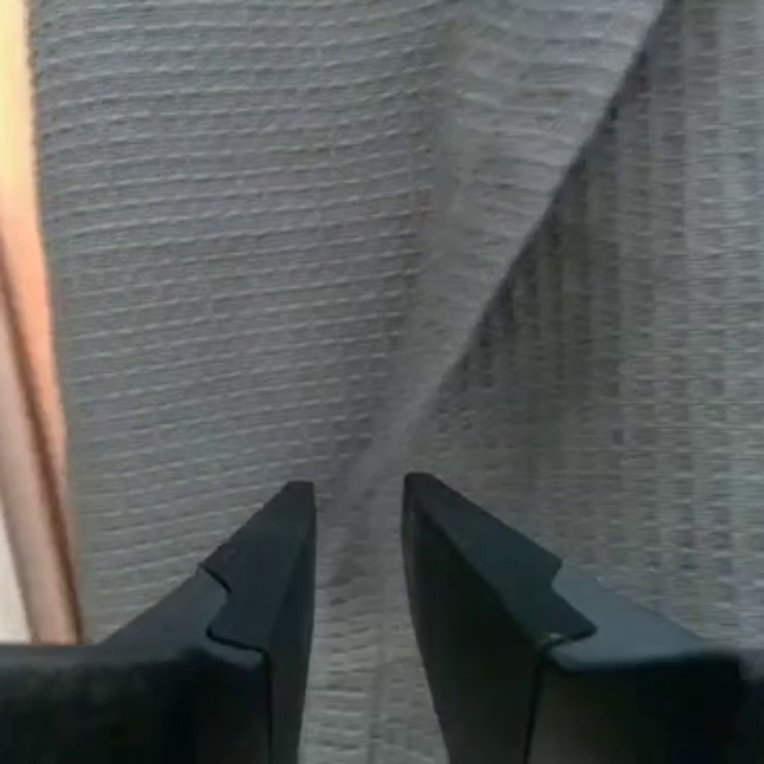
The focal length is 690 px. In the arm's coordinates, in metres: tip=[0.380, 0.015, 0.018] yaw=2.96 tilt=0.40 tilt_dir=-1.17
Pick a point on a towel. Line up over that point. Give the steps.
Towel: at (359, 459)
Spot straight below the gripper: (380, 490)
Error right in the image ~ -0.004 m
Error up in the image ~ 0.006 m
Image right, in the arm's axes = (cos(yaw), sin(yaw)) = (cos(2.96), sin(2.96)) = (-0.984, 0.181)
Image up, in the arm's axes = (-sin(yaw), cos(yaw)) = (-0.181, -0.984)
Move = error right * image right + error up * image up = -0.004 * (-0.984, 0.181) + 0.006 * (-0.181, -0.984) = (0.003, -0.007) m
Goal = tip + move = (0.380, 0.015) + (0.003, -0.007) = (0.383, 0.008) m
Distance to move = sqrt(0.003**2 + (-0.007)**2) = 0.008 m
Lined up before the move (within 0.02 m)? 0.008 < 0.02, so yes
